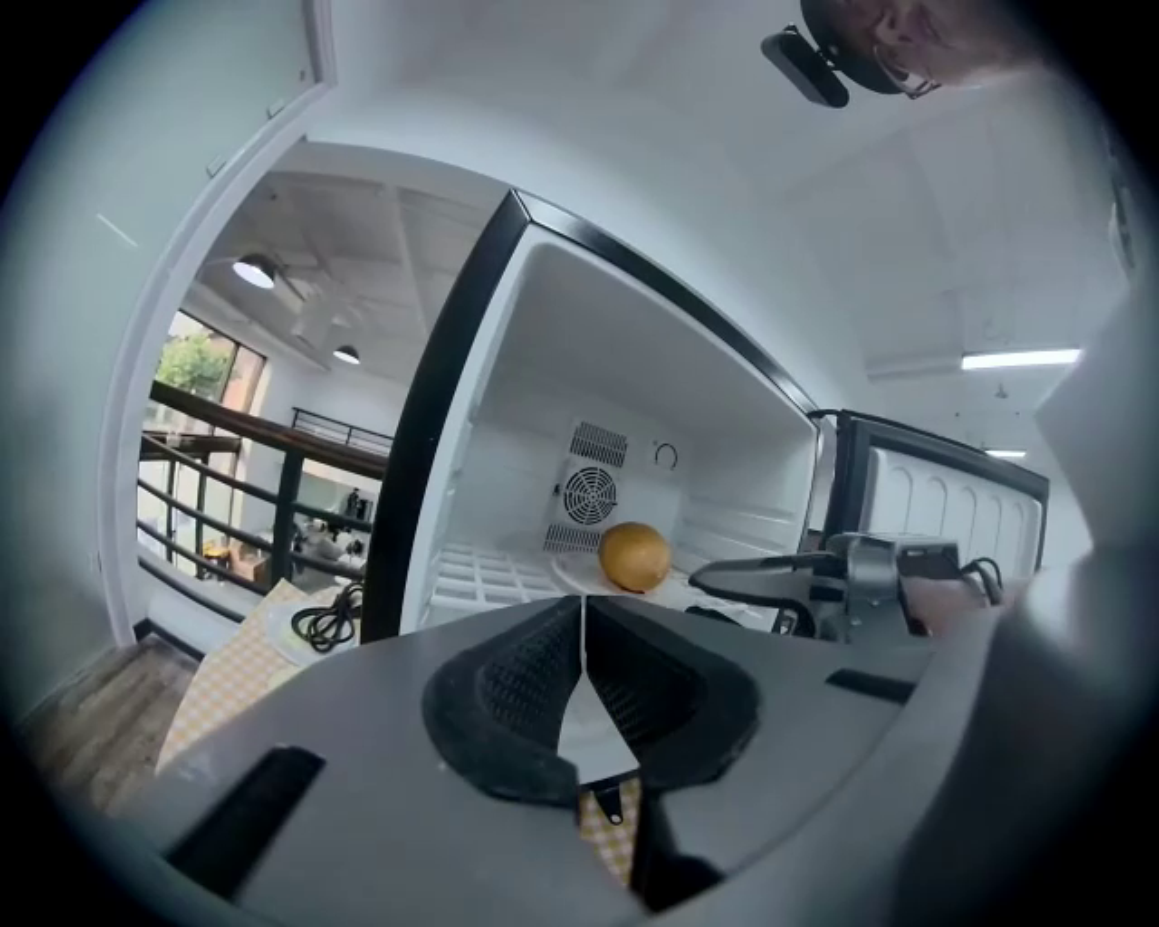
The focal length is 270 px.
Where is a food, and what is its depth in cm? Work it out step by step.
Location: (634, 551)
Opposite edges: (608, 530), (660, 582)
Apparent size = sqrt((660 - 608)^2 + (582 - 530)^2) = 74 px
Real size: about 7.3 cm
Distance = focal length * real size / apparent size = 270 * 7.3 / 74 = 26.6 cm
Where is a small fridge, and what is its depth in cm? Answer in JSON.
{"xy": [582, 397], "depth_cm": 37.7}
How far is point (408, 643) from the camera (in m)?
0.062
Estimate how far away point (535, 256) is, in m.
0.148
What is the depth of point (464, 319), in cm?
12.4
